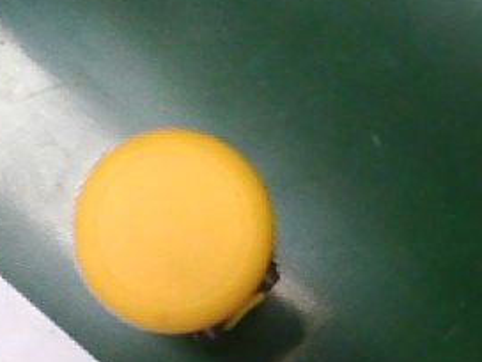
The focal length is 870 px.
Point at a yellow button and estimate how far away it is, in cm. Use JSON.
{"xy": [176, 219], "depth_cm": 12.4}
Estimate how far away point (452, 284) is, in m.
0.23
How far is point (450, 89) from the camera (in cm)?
23.9
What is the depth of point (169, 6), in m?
0.24
